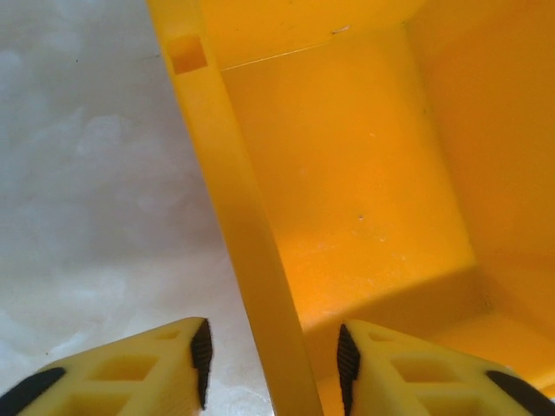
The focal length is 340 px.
The distance from the fingertips to the orange container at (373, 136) is 10.2 cm.
